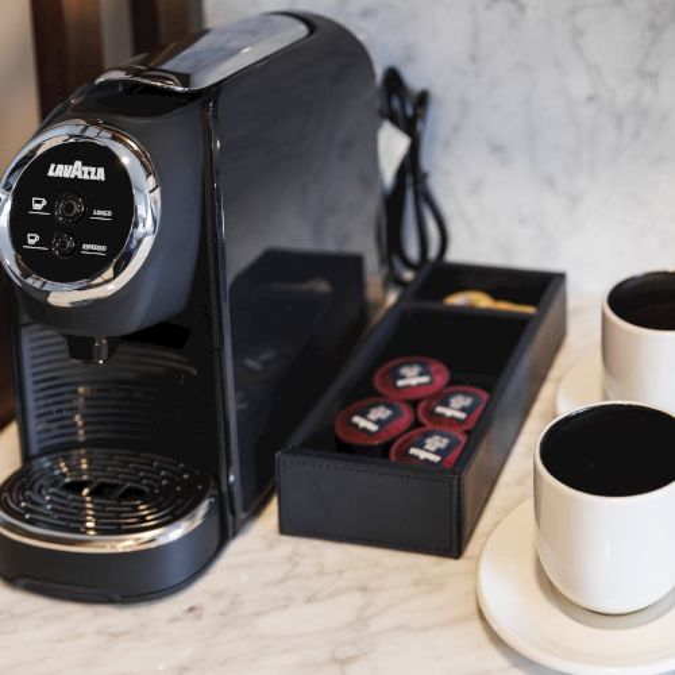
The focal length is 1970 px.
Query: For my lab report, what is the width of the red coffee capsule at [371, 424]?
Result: 5 cm.
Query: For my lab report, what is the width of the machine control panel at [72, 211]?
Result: 7 cm.
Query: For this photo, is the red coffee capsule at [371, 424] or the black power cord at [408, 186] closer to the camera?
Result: The red coffee capsule.
